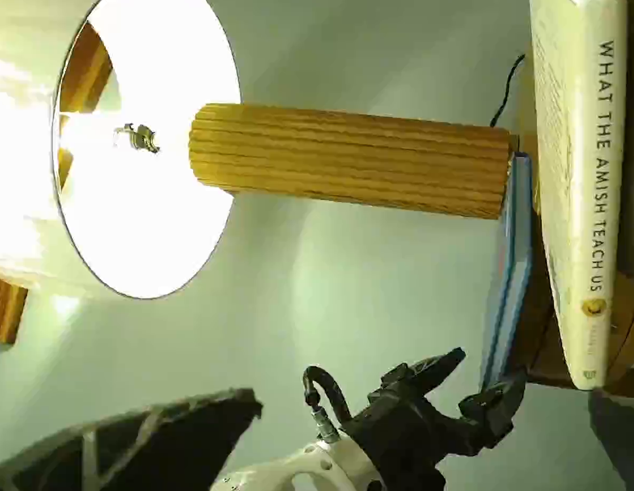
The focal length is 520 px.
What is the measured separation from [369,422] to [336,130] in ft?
1.247

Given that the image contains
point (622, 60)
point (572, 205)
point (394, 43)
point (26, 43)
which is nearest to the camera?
point (622, 60)

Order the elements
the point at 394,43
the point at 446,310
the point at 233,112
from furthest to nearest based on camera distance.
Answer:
1. the point at 394,43
2. the point at 446,310
3. the point at 233,112

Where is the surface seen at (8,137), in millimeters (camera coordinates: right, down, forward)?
(-333, -115, 565)

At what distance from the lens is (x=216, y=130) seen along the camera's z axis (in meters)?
0.696

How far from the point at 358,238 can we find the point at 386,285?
0.113m

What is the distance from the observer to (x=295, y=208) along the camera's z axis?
109.1cm

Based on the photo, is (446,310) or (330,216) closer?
(446,310)

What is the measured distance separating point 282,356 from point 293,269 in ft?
0.563

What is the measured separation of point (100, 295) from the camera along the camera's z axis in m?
0.699

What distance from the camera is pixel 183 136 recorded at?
719mm

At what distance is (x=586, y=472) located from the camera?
0.796 meters

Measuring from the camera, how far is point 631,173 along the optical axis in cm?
17.4

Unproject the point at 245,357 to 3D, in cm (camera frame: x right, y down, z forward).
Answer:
(-14.2, 21.2, 101.0)

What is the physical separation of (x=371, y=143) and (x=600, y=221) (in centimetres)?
48.1

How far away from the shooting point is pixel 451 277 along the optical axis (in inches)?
38.37

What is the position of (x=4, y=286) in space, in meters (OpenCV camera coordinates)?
(-0.680, 0.085, 1.144)

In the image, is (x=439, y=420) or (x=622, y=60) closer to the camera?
(x=622, y=60)

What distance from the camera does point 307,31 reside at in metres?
1.249

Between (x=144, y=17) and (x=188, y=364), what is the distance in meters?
0.621

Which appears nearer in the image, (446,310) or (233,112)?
(233,112)

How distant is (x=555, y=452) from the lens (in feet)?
2.693

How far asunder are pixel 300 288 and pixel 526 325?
633mm
